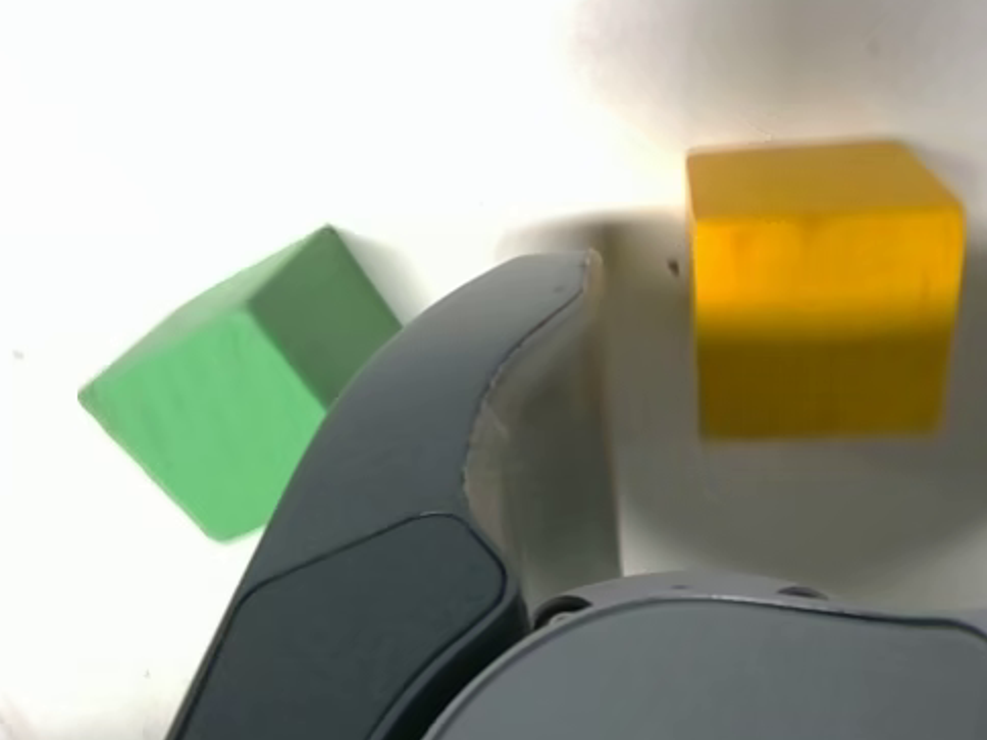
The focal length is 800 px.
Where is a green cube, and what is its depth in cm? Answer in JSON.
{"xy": [243, 378], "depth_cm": 13.4}
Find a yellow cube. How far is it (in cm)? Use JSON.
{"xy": [824, 286], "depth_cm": 12.0}
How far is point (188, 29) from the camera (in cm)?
14.7
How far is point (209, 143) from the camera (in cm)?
15.7
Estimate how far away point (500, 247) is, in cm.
16.4
